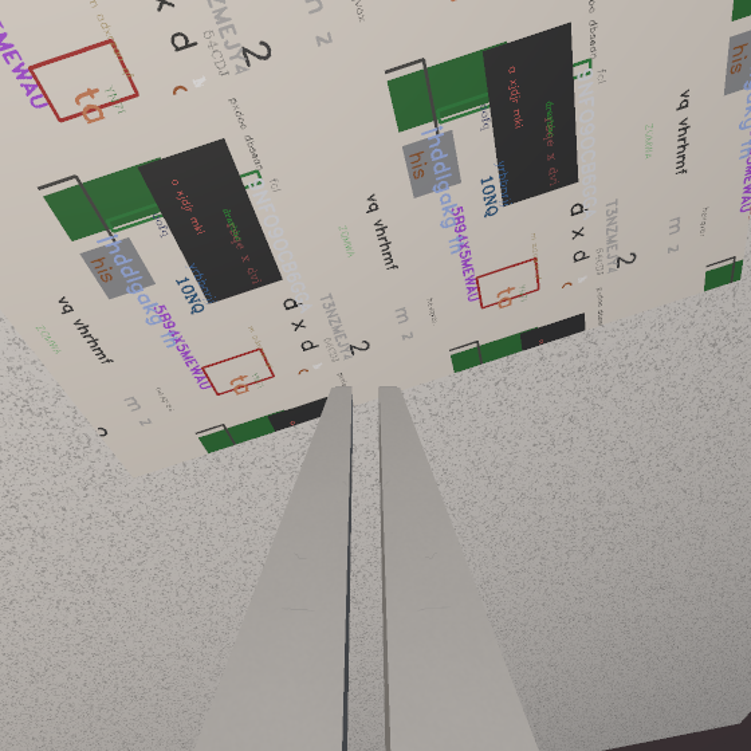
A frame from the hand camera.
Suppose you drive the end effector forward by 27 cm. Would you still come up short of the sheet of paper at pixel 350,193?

Nope

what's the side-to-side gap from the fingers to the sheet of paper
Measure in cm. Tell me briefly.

Should be 0.5 cm left.

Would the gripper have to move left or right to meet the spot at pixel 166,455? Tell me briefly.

Left, as far as I can tell.

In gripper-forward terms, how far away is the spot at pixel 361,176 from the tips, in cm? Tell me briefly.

11.3 cm from the fingertips.

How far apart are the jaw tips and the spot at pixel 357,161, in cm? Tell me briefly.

Estimated at 11.4 cm.

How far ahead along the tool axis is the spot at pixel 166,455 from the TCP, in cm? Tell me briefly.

Close to 9.2 cm.

